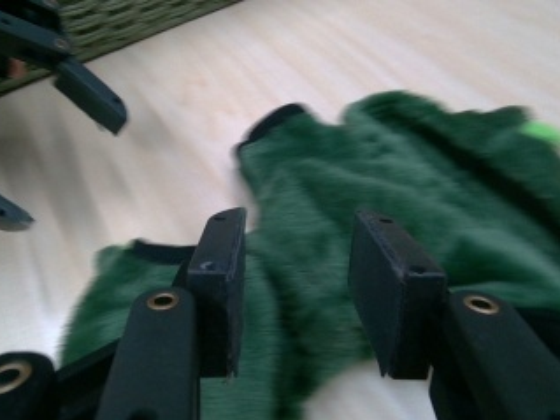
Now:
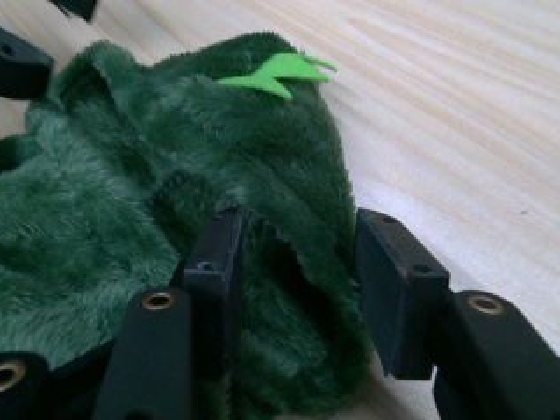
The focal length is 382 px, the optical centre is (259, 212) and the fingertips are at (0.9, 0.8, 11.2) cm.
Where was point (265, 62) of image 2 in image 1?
[526, 124]
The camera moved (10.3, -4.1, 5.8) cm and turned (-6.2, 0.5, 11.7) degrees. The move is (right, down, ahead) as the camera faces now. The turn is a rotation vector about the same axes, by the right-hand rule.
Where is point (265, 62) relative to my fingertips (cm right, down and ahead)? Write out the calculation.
In image 1: (526, 124)
Lens distortion: small
With the camera's turn undone = (526, 124) rotated by (6.2, -0.5, -11.7) degrees = (503, 26)
Disparity in x = 503 − 265 = 238 px
Pixels from centre = 503 − 259 = 244 px
Depth = (focal length × move right − pixels from centre × move ahead) ÷ disparity = (382 × 10.3 − 244 × 5.8) ÷ 238 = (3934.6 − 1415.2) ÷ 238 = 2519.4 ÷ 238 = 10.6 cm
Right of the camera = (x − centre x) × depth ÷ focal length = (265 − 259) × 10.6 ÷ 382 = 0.2 cm
Down from the camera = (y − centre y) × depth ÷ focal length = (62 − 212) × 10.6 ÷ 382 = -4.2 cm
Offset = (right, down, depth) − fingertips = (0.2, -4.2, 10.6) − (0.9, 0.8, 11.2) = (-0.7, -5.0, -0.6) cm
Would closing now pinch that exact spot? no
